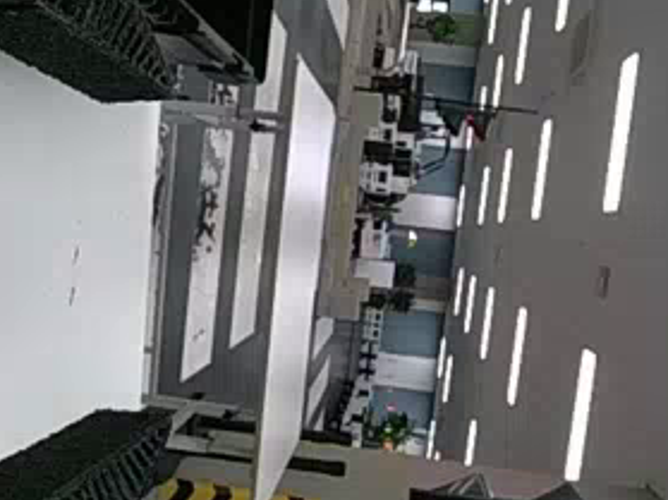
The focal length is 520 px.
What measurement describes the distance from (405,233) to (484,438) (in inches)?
228.80

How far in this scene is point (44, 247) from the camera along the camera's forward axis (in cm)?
44.1

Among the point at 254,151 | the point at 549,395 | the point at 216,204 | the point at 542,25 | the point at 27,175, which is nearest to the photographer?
the point at 27,175

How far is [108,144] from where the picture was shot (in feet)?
1.678

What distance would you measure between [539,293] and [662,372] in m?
2.980

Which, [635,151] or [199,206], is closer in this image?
[199,206]

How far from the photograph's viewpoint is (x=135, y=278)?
593 mm

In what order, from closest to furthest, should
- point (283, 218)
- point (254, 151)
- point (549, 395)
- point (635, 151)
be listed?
point (283, 218) < point (254, 151) < point (635, 151) < point (549, 395)

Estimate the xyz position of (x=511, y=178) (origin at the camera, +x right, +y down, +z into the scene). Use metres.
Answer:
(2.923, -1.185, 8.378)

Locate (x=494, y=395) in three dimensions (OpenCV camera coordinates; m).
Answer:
(2.382, 2.167, 7.513)

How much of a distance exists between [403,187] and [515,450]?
5.665m

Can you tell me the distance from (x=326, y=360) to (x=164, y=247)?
22.015 feet

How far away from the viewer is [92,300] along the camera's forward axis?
51.7 centimetres

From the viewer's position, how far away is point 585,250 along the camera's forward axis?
4.661 m

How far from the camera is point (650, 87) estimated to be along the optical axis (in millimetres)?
3708

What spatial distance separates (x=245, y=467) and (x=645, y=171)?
3.332m

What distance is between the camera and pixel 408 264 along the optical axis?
1259.7 centimetres

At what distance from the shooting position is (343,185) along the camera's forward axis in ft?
24.651

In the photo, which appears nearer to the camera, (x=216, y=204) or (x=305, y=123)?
(x=305, y=123)

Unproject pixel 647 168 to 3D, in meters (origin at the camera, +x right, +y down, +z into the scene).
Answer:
(2.266, -0.590, 3.592)

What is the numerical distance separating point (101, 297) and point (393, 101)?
9230 mm

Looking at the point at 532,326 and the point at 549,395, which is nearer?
the point at 549,395

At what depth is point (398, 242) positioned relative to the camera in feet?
41.424
